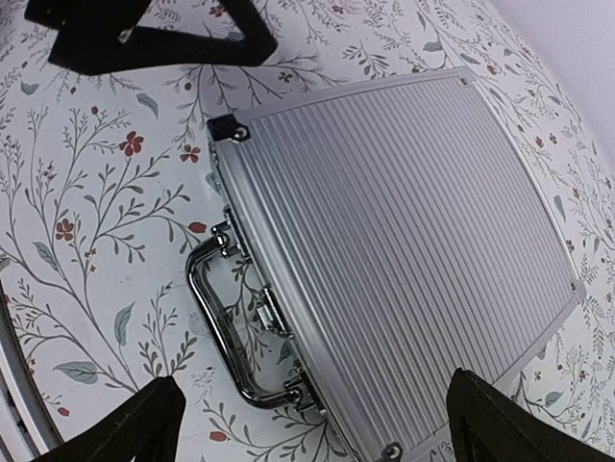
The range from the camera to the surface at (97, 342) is 167 millimetres.
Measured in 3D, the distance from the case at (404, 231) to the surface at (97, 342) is 193 millimetres.
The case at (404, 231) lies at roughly 164 millimetres from the camera.
